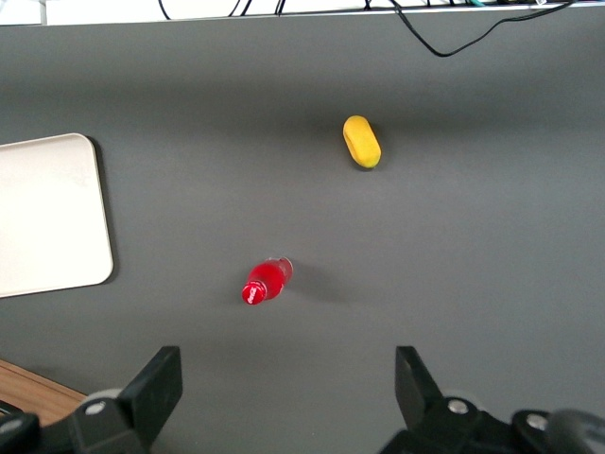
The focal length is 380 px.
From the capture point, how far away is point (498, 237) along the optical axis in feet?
2.01

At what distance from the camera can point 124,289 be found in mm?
671

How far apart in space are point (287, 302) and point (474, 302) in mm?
310

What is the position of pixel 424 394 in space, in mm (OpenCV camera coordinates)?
(34, 49, 109)

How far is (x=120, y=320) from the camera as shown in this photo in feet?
2.22

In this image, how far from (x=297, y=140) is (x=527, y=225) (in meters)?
0.40

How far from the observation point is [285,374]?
657mm

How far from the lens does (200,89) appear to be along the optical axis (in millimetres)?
646

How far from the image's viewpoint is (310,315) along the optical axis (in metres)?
0.64

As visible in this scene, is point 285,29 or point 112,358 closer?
point 285,29

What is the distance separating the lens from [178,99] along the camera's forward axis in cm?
65.0

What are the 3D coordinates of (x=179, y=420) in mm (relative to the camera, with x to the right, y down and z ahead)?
(-237, 361, 694)

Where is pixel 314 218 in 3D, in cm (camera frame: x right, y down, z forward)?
(1.0, -0.9, 63.6)

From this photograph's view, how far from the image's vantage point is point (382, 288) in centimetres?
63.2

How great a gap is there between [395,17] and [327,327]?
528mm

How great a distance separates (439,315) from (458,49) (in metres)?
0.44

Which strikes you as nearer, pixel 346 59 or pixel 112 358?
pixel 346 59

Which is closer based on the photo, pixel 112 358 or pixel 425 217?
pixel 425 217

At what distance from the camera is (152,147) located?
0.66 metres

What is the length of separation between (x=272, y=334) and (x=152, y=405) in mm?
552

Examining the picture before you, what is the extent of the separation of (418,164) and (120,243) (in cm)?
53.2
